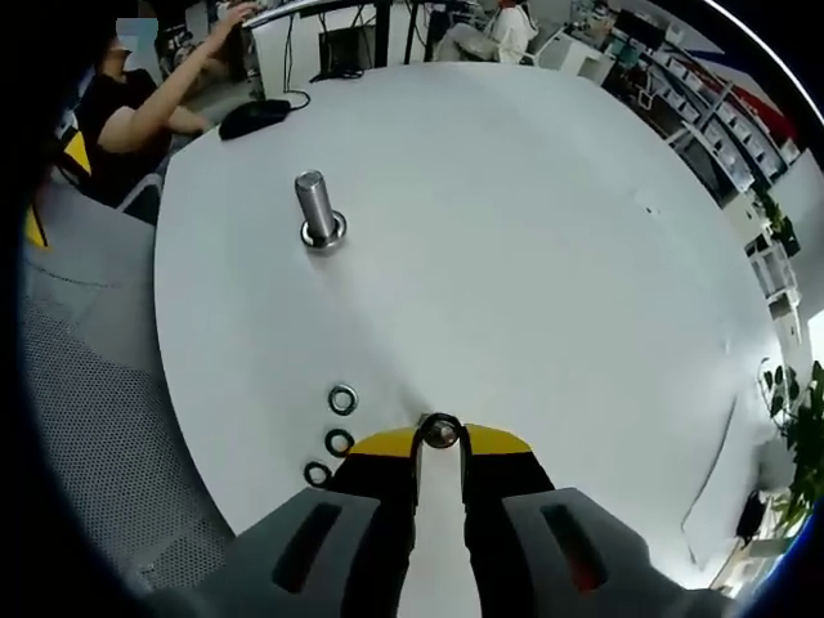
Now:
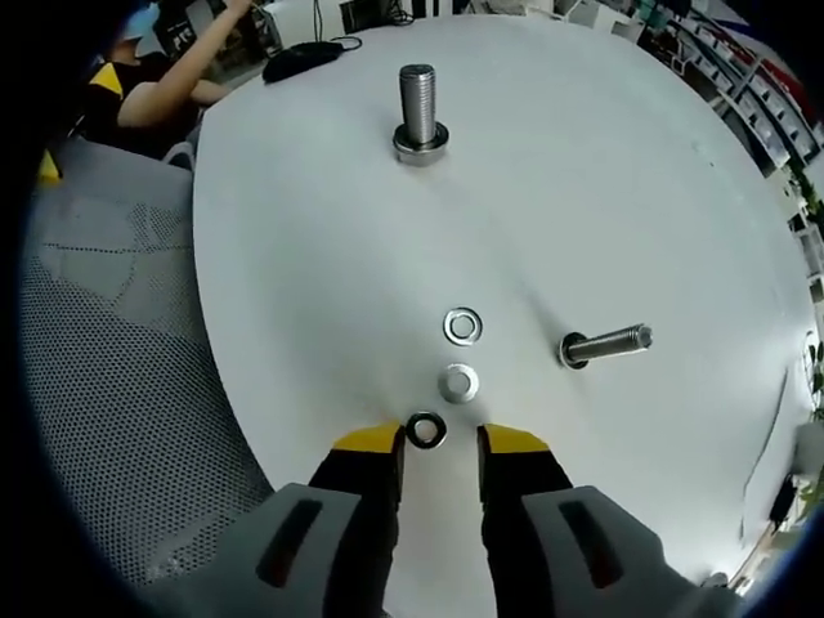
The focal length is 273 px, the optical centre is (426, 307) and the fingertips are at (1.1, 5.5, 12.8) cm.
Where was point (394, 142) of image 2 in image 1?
[301, 234]
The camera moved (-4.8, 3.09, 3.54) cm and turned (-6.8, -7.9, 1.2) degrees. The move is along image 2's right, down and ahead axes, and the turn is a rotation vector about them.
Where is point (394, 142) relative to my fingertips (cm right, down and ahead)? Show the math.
Same point in image 1: (301, 234)
Lens distortion: too large to triangulate
Estimated depth ≈ 15.0 cm
Right of the camera ≈ -2.1 cm
Down from the camera ≈ -10.6 cm
Offset = (right, down, depth) - fingertips = (-2.1, -10.6, 15.0) - (1.1, 5.5, 12.8) = (-3.2, -16.1, 2.2) cm
If I closed now, would that point be between the fingertips? no
